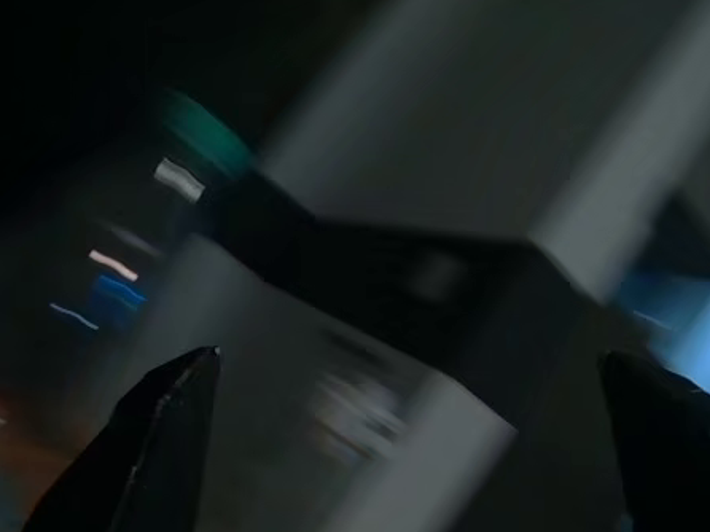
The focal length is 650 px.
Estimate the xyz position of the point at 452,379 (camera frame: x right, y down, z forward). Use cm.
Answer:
(13.7, 15.9, 89.5)

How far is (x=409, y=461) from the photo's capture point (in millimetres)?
883

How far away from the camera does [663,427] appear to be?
0.088 m

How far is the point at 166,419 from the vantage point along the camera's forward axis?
8.5cm

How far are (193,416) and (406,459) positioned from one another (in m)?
0.827

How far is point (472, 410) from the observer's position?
2.961ft

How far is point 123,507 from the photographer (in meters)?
0.070

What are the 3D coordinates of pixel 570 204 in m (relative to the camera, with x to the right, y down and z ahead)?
(0.305, -0.086, 0.915)

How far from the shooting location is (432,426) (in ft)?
2.921

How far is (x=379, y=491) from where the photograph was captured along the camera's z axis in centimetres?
87.3

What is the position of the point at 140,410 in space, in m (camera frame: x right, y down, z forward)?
(-0.028, 0.019, 0.084)

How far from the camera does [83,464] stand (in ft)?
0.252

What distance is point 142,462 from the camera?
3.01 inches
